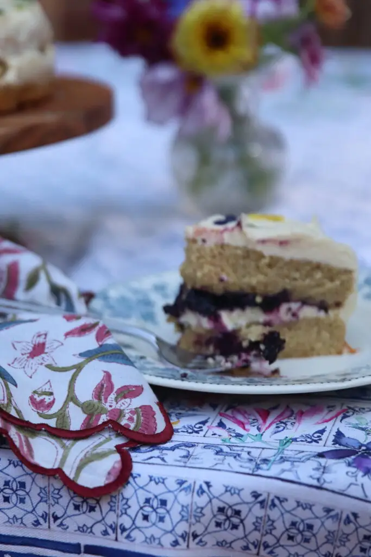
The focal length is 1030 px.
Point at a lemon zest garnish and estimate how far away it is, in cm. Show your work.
Location: (266, 217)
Edges: (248, 215), (284, 218)
Size in the image = √((284 - 248)² + (218 - 215)²) = 36 px
True size ≈ 2.1 cm
Depth = focal length × true size / size in the image = 1030 × 2.1 / 36 = 60.1 cm
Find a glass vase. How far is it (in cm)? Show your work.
Location: (231, 161)
Edges: (197, 214), (255, 91)
Size in the image = √((255 - 197)² + (214 - 91)²) = 136 px
True size ≈ 11.0 cm
Depth = focal length × true size / size in the image = 1030 × 11.0 / 136 = 83.3 cm
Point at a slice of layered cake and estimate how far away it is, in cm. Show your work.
Location: (264, 289)
Edges: (181, 288), (354, 291)
Size in the image = √((354 - 181)² + (291 - 288)²) = 173 px
True size ≈ 9.8 cm
Depth = focal length × true size / size in the image = 1030 × 9.8 / 173 = 58.3 cm
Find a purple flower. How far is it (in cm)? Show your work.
Location: (184, 100)
Edges: (142, 77), (230, 126)
Size in the image = √((230 - 142)² + (126 - 77)²) = 101 px
True size ≈ 7.6 cm
Depth = focal length × true size / size in the image = 1030 × 7.6 / 101 = 77.5 cm
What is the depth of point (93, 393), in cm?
47.9
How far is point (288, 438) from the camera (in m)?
0.481
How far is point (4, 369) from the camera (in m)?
0.485
